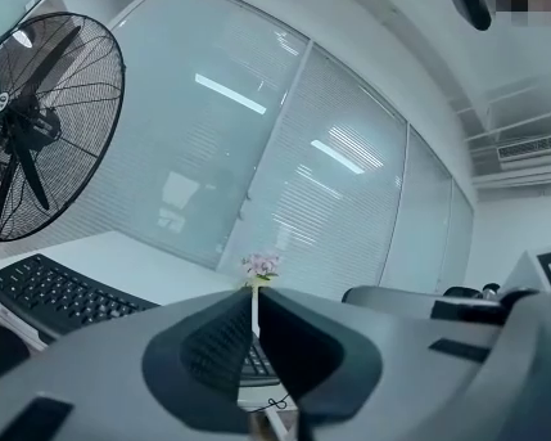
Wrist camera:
- is the spot at pixel (x=332, y=244) nearer to camera compared to the spot at pixel (x=207, y=235)
= No.
- I need to know which is nearer the camera, the spot at pixel (x=326, y=270) or the spot at pixel (x=324, y=307).
= spot at pixel (x=324, y=307)
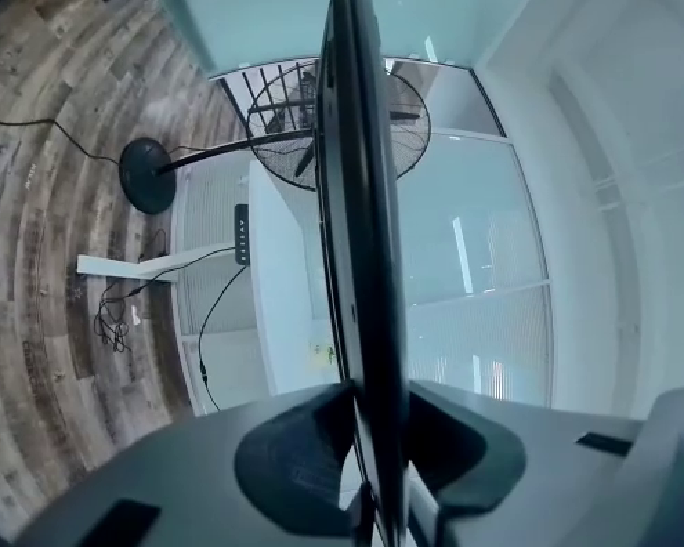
- is the spot at pixel (x=260, y=227) nearer to camera compared to the spot at pixel (x=543, y=235)
= Yes.
